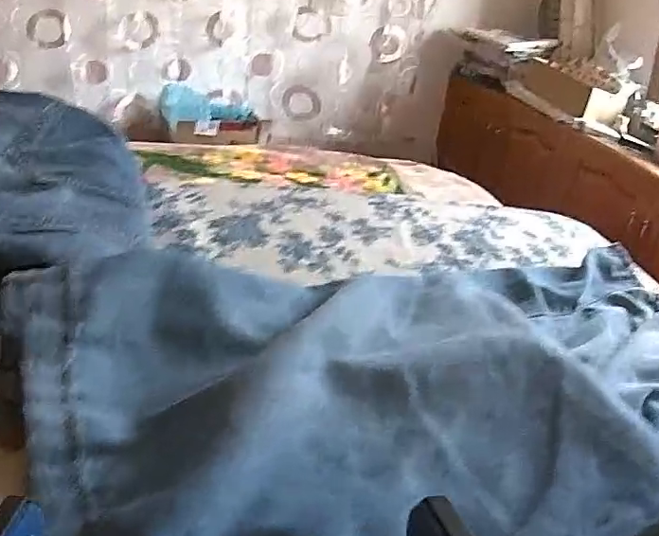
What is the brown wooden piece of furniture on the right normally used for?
It is normally used for storing things.
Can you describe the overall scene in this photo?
A large piece of blue denim fills the foreground, in front of a surface covered with floral-patterned fabric. Behind it is a pale backdrop with a pattern of rings and circles, and on the right a brown wooden cabinet has assorted items piled on top. The tips of two dark gripper fingers show at the bottom edge.
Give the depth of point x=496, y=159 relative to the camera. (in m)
2.104 meters
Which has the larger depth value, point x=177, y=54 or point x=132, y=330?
Point x=177, y=54
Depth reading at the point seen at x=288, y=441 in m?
0.207 meters
